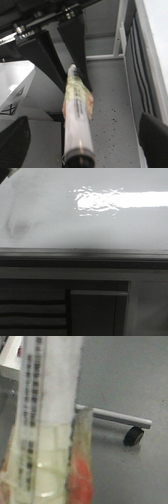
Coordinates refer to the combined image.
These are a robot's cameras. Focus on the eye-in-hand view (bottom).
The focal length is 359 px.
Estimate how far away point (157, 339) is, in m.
1.36
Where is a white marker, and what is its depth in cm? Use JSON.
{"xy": [42, 445], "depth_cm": 8.7}
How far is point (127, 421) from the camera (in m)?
1.16
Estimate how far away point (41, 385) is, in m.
0.08
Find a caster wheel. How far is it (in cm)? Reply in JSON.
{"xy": [133, 433], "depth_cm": 117.3}
